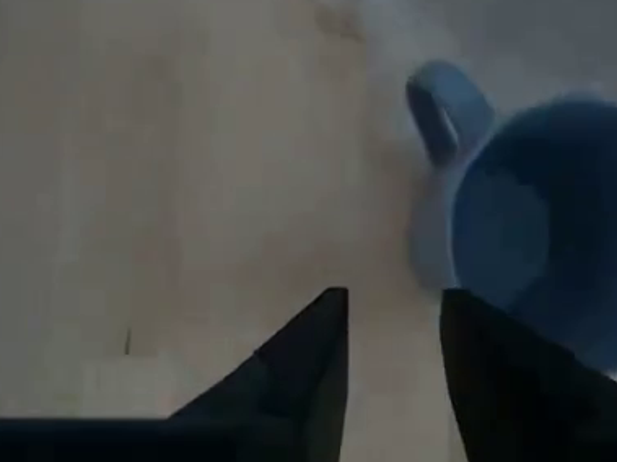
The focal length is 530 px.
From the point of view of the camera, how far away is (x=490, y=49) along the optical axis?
0.257 meters

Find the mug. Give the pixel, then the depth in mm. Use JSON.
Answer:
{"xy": [577, 235], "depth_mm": 229}

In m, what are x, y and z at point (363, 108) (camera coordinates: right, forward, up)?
(0.027, 0.256, 0.060)

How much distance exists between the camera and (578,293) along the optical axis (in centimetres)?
22.0

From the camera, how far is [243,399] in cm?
6.2

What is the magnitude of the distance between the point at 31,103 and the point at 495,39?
0.227m

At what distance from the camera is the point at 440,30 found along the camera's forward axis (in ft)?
0.843

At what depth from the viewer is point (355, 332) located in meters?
0.254

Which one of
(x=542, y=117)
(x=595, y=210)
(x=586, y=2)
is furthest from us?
(x=586, y=2)

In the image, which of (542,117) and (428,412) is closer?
(542,117)

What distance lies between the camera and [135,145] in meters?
0.254

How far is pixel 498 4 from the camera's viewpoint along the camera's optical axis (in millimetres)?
258

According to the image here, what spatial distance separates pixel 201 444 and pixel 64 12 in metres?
0.272

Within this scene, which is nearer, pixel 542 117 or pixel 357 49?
pixel 542 117

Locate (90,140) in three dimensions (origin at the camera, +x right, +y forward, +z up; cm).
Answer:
(-10.2, 25.4, 4.3)

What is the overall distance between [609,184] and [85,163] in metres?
0.229

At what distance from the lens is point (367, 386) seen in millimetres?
254

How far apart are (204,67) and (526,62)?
16.0cm
